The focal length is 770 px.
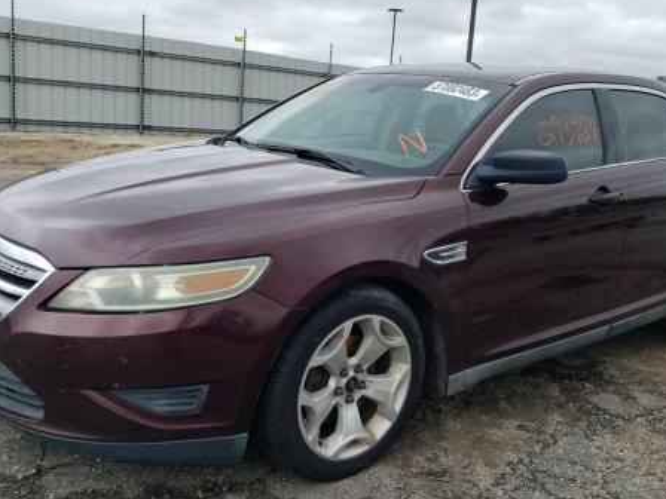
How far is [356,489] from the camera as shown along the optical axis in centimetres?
276

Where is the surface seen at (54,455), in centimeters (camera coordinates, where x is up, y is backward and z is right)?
(-76, -290, -103)

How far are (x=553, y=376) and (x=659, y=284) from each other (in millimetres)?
757

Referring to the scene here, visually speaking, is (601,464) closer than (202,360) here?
No

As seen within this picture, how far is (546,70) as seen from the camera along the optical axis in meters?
3.71

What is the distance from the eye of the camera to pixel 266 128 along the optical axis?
3.97 metres

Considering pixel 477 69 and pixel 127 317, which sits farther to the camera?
pixel 477 69

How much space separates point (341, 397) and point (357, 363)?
13 centimetres

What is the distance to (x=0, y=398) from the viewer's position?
255 centimetres

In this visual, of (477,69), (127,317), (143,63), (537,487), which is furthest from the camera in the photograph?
(143,63)

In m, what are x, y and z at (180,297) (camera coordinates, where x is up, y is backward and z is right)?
(-0.15, -2.35, -0.46)

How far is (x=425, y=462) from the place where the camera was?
2970 mm

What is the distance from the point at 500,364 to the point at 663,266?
135 centimetres

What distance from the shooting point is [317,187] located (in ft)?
9.20

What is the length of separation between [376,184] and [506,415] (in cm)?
129

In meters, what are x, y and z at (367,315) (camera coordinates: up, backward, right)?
(-0.23, -2.69, 0.12)

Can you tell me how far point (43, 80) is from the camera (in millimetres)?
18712

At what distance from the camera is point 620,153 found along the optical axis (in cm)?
378

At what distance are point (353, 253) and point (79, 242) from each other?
87 centimetres

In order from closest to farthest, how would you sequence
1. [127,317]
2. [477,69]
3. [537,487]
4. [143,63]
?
[127,317], [537,487], [477,69], [143,63]

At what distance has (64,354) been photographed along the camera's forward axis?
7.65 ft

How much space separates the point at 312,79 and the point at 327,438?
21.0 metres

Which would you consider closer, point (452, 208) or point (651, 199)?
point (452, 208)
